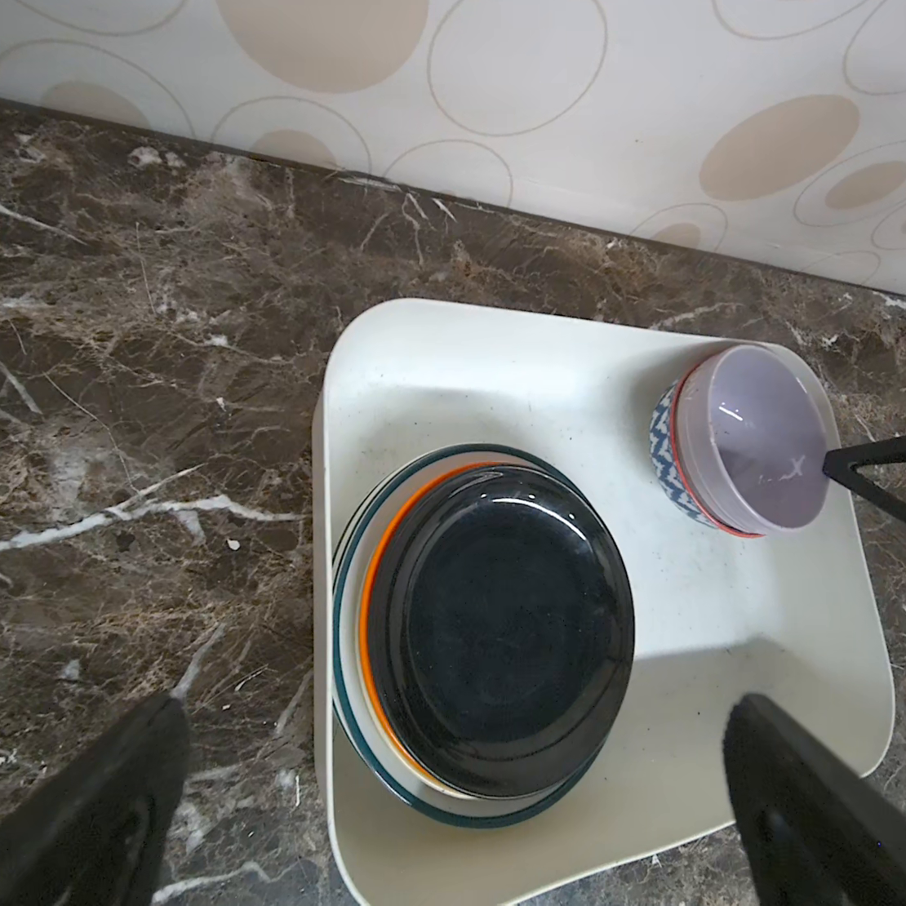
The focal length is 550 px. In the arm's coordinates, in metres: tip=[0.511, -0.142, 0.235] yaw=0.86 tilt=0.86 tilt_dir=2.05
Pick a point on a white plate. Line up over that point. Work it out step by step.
White plate: pixel (356, 647)
Where the gripper would land: (280, 650)
Offset right in the image ~ 0.027 m
Offset up in the image ~ 0.004 m
Image right, in the arm's axes = (cos(yaw), sin(yaw)) = (cos(0.86), sin(0.86)) = (0.652, 0.758)
Image up, in the arm's axes = (-sin(yaw), cos(yaw)) = (-0.758, 0.652)
Move = offset right * image right + offset up * image up = 0.027 * (0.652, 0.758) + 0.004 * (-0.758, 0.652) = (0.015, 0.023) m
New position = tip + move = (0.511, -0.142) + (0.015, 0.023) = (0.526, -0.119) m
Length of the move = sqrt(0.015**2 + 0.023**2) = 0.027 m
Lined up before the move (within 0.02 m)? 0.027 >= 0.02, so no
